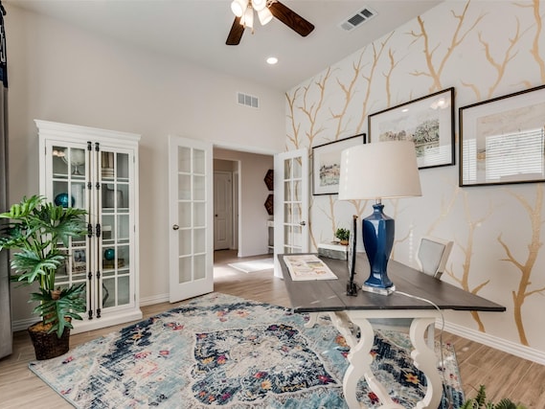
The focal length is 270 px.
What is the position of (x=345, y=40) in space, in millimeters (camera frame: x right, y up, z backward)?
(826, 1862, -3083)

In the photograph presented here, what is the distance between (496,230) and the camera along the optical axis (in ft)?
7.22

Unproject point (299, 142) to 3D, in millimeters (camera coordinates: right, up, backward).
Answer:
(418, 976, -4253)

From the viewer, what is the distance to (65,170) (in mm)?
2452

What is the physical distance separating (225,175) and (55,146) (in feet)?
16.2

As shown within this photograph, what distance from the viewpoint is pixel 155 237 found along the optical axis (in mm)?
3230

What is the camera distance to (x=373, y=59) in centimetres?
312

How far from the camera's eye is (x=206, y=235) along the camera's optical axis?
11.8ft

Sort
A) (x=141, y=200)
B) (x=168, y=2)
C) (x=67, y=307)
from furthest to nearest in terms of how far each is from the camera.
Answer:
(x=141, y=200) > (x=168, y=2) > (x=67, y=307)

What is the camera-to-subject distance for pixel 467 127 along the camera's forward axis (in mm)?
2344

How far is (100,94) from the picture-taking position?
9.48ft

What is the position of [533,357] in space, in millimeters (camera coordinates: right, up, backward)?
(1910, -1125, -1998)

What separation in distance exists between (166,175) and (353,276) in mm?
2609

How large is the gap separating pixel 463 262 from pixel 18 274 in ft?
12.9

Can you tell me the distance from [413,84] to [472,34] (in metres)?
0.57

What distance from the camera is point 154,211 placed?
10.6ft

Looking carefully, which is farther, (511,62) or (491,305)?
(511,62)

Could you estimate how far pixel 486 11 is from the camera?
225 centimetres

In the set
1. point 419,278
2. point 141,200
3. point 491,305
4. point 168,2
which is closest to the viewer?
point 491,305

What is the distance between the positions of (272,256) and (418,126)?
4356 millimetres

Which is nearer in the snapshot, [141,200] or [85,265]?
[85,265]

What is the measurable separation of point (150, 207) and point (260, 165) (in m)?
3.72

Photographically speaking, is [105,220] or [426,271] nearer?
[426,271]
